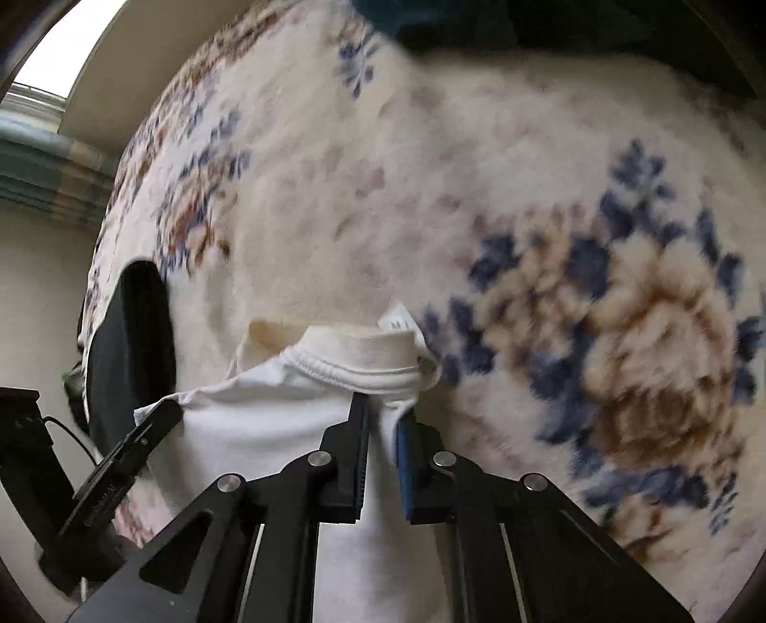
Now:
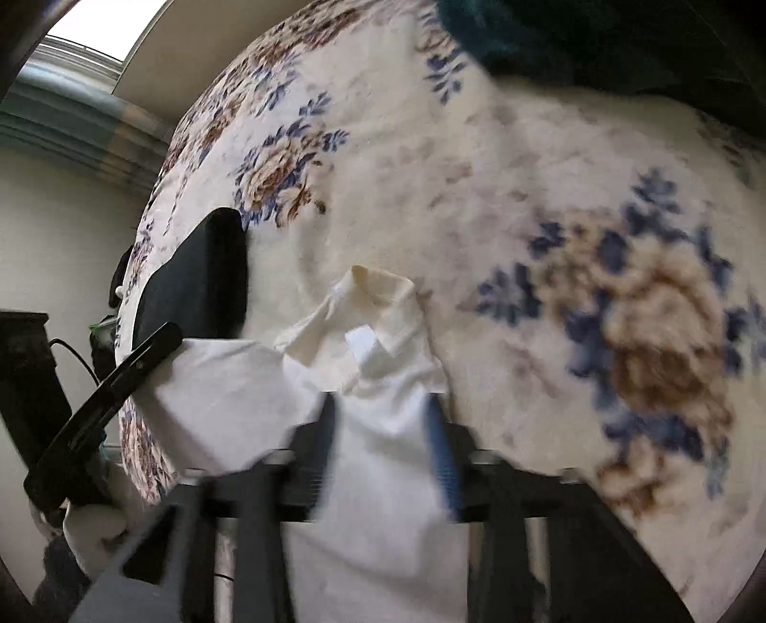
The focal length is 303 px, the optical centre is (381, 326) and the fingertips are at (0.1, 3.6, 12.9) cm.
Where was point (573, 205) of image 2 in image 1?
[529, 206]
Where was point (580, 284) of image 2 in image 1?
[547, 318]
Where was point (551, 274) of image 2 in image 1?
[504, 310]
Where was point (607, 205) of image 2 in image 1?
[576, 200]
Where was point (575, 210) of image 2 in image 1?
[532, 212]
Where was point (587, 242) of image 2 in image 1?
[551, 257]
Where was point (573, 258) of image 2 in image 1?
[534, 282]
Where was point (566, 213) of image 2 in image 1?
[519, 219]
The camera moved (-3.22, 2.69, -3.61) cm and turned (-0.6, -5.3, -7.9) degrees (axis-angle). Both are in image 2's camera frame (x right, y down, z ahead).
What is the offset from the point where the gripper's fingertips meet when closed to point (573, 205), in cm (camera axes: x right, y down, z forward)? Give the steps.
In image 1: (529, 206)
Lens distortion: too large to triangulate
Estimated depth ~ 12.5 cm
Right of the camera ~ 10.1 cm
Down from the camera ~ -6.3 cm
From the fingertips = (right, down, depth) - fingertips = (10.1, -6.3, 12.5) - (0.1, 3.6, 12.9) = (10.0, -9.9, -0.4) cm
Between the fingers? no
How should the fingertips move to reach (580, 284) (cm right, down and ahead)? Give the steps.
In image 1: (547, 318)
Lens distortion: too large to triangulate
Estimated depth ~ 12.2 cm
Right of the camera ~ 9.7 cm
Down from the camera ~ -2.0 cm
From the fingertips = (right, down, depth) - fingertips = (9.7, -2.0, 12.2) - (0.1, 3.6, 12.9) = (9.6, -5.6, -0.7) cm
Between the fingers? no
